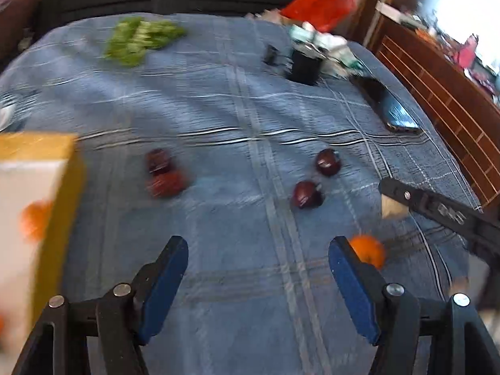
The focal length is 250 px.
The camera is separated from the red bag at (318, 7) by 917 mm.
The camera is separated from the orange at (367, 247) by 178 mm.
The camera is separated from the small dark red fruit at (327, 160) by 249 mm.
